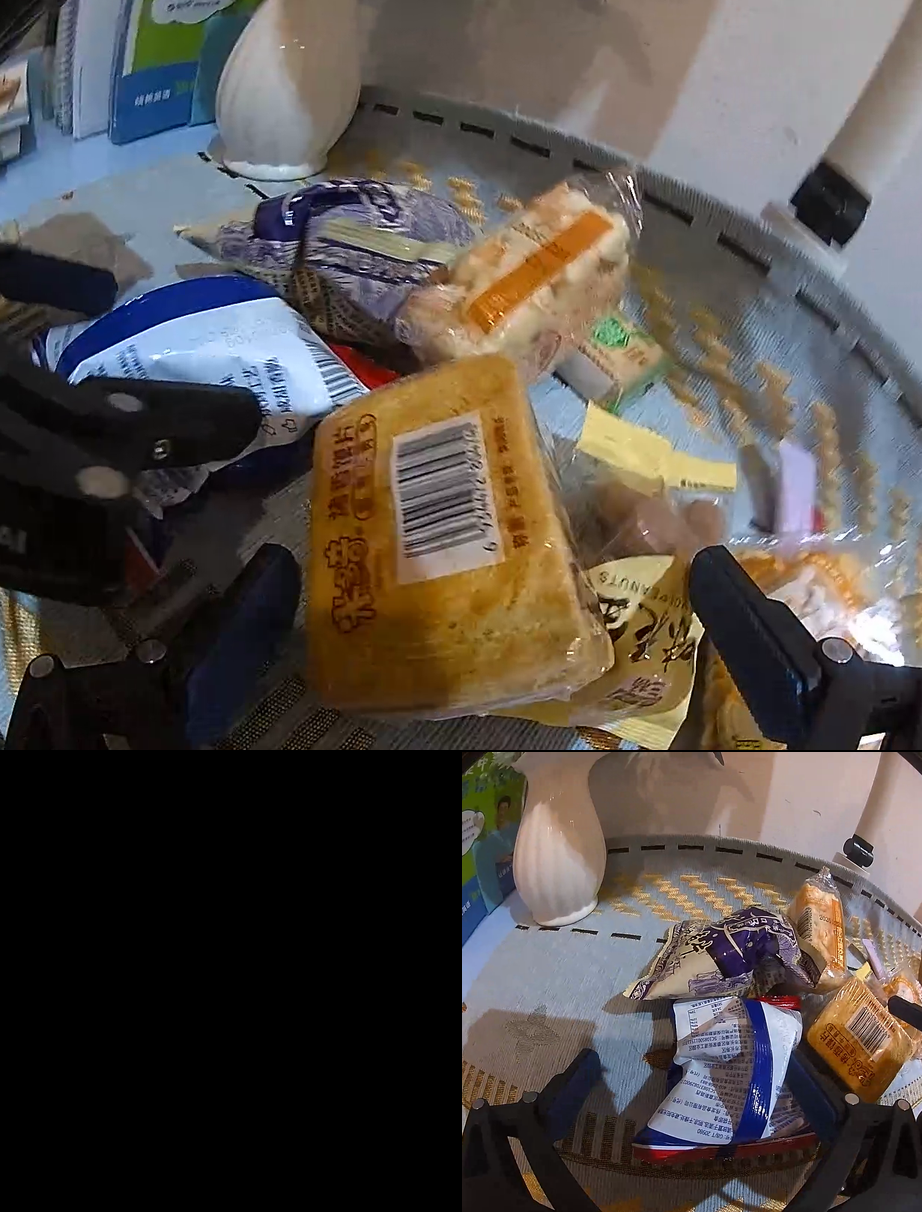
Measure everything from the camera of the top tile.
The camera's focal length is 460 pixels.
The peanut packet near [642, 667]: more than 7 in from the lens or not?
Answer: No.
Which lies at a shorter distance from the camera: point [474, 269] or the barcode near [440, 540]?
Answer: barcode near [440, 540]
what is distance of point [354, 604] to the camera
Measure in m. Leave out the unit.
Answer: 0.079
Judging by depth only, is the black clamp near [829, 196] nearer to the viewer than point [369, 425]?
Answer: No.
